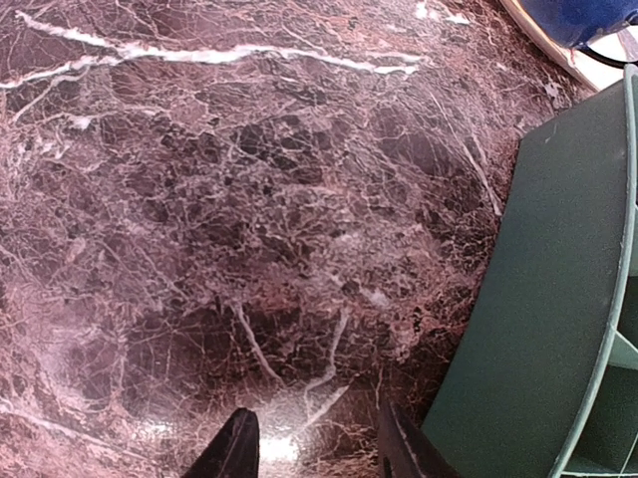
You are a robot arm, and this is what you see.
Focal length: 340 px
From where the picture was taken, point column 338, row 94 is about 14.8 centimeters away.
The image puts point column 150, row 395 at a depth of 11.9 centimeters.
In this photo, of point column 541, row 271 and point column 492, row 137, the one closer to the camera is point column 541, row 271.
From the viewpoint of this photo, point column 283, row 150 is 14.0 centimeters away.
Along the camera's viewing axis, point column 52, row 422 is 10.6 centimeters out.
